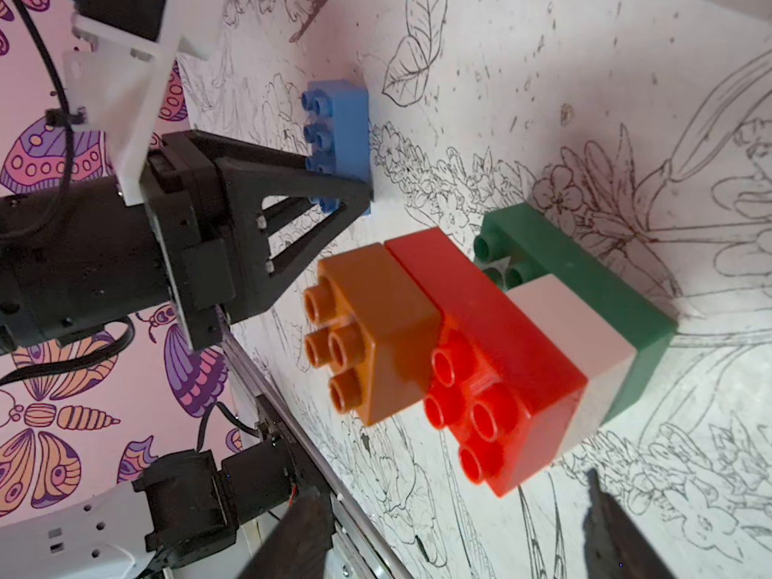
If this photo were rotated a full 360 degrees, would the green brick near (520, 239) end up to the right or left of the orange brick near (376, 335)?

right

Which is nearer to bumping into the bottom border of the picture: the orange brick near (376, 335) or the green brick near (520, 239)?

the orange brick

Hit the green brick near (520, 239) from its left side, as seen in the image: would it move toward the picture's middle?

no

